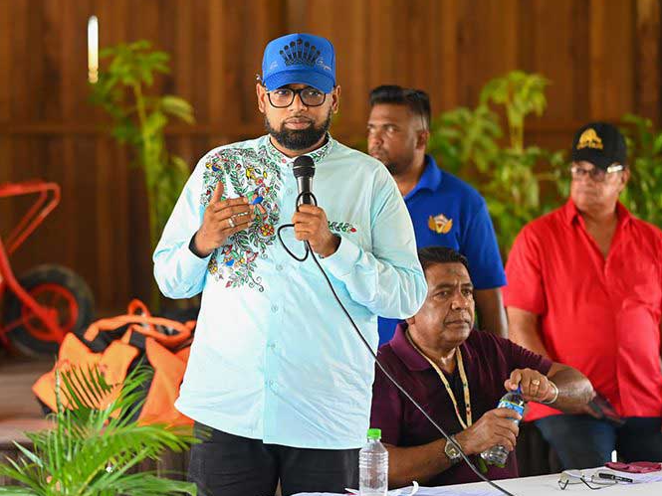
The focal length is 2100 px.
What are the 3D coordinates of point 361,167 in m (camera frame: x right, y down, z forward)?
(0.07, -0.17, 4.50)

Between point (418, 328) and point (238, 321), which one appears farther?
point (418, 328)

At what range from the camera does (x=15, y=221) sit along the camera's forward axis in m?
14.0

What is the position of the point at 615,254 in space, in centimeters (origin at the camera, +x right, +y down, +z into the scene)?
(91, 2, 670)

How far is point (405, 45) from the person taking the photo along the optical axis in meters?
15.5

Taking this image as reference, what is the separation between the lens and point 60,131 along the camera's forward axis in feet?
46.9

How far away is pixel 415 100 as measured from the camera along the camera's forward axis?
6.52m

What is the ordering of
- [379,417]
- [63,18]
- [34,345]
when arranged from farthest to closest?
[63,18], [34,345], [379,417]

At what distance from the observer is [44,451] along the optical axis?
3096mm

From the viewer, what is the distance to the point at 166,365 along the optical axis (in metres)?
7.00

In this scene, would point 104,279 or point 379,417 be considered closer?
point 379,417

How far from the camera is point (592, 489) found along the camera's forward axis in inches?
176

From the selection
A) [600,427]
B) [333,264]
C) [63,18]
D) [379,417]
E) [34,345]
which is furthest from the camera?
[63,18]

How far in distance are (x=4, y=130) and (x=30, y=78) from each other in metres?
0.47

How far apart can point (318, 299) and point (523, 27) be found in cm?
1166

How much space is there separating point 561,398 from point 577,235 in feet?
4.42

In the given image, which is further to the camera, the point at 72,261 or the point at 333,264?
the point at 72,261

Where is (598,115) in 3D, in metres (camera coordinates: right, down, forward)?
(2.03, -1.00, 15.92)

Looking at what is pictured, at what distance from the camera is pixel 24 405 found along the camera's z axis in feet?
29.4

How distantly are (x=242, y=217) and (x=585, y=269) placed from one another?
105 inches

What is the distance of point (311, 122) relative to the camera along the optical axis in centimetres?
439

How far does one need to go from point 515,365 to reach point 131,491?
8.96 ft

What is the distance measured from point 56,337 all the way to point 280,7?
14.6ft
